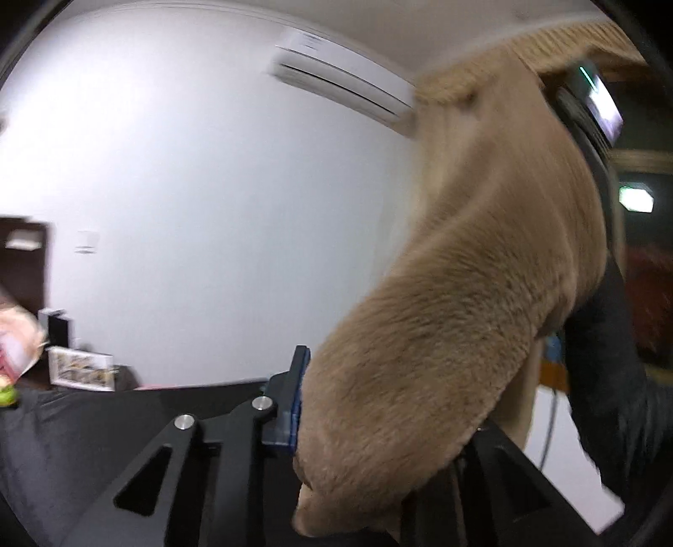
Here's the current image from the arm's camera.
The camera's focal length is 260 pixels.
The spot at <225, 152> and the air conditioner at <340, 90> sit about 75.9cm from each other.
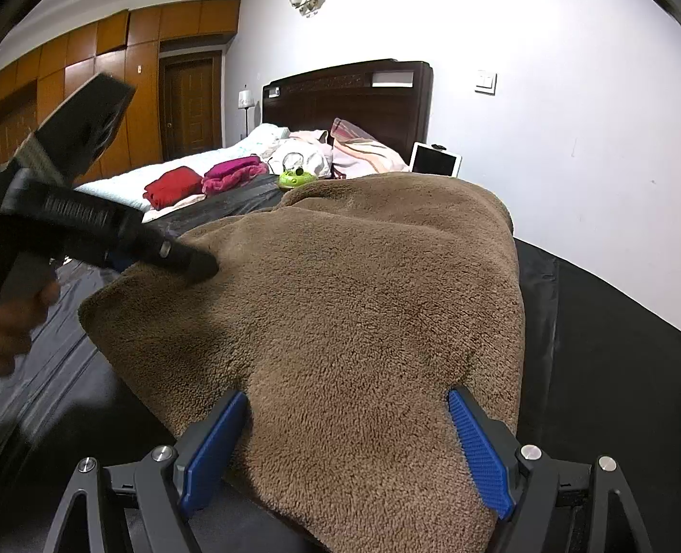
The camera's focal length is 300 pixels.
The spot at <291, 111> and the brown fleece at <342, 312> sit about 209.9cm from each other.
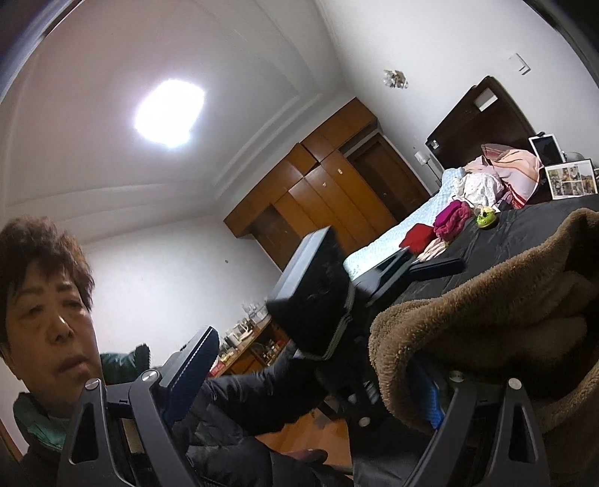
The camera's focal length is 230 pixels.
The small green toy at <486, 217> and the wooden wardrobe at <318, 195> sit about 330.5cm from each other.
